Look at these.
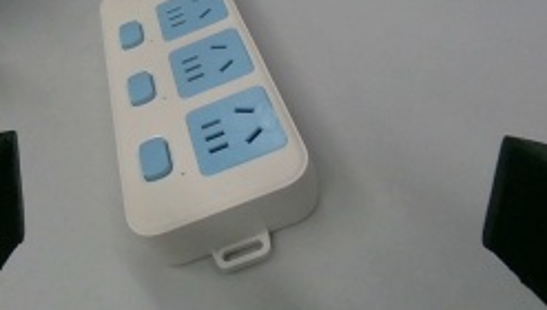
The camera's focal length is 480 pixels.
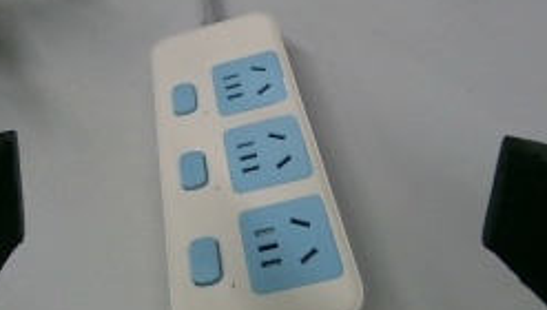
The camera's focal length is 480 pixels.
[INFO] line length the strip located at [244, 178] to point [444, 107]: 11 cm
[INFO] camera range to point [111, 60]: 30 cm
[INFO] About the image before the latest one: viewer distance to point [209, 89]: 20 cm
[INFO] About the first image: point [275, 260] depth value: 19 cm
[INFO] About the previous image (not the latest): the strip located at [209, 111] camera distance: 19 cm
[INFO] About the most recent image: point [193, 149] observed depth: 22 cm
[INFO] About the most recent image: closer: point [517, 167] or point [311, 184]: point [517, 167]
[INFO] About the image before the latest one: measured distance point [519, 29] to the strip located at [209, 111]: 14 cm
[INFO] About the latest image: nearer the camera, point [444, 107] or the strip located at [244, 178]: the strip located at [244, 178]
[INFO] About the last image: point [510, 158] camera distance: 9 cm
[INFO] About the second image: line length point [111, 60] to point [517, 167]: 26 cm
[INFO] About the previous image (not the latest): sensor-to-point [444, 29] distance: 23 cm
